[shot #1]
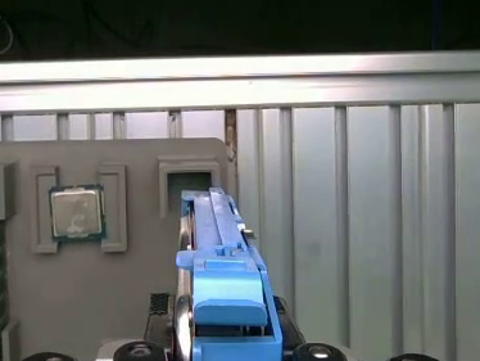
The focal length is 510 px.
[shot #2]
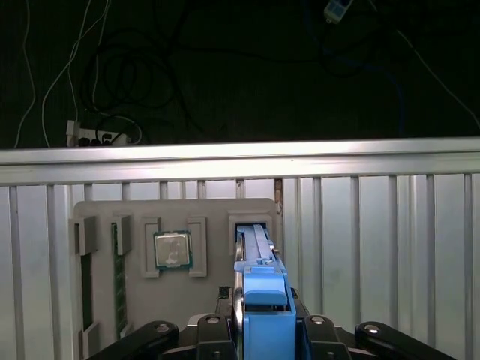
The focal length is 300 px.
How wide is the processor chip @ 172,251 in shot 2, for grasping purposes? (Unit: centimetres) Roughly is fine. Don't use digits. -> four centimetres
